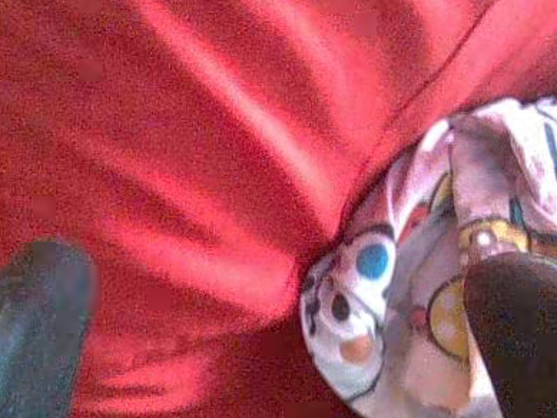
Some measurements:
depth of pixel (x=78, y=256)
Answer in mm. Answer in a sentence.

The camera is separated from pixel (x=78, y=256) by 90 mm.

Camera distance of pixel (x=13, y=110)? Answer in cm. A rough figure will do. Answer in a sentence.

Pixel (x=13, y=110) is at a depth of 19 cm.

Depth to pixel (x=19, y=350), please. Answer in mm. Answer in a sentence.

Measured from the camera, pixel (x=19, y=350) is 65 mm away.

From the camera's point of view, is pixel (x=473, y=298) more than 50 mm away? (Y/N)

Y

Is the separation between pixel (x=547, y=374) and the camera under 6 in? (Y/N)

Y

